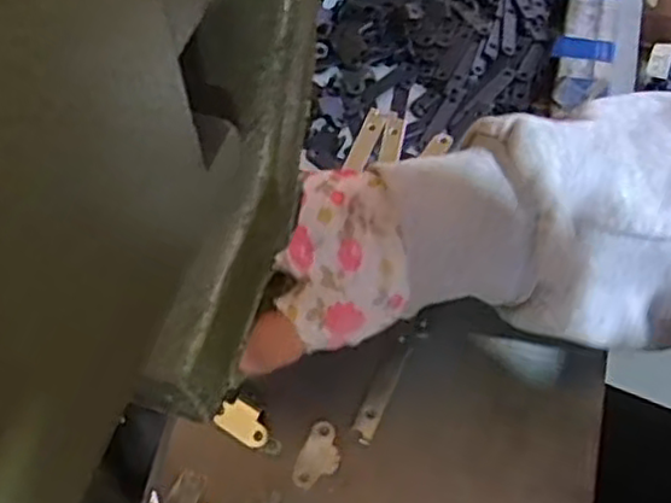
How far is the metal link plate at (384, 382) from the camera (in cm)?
36.0
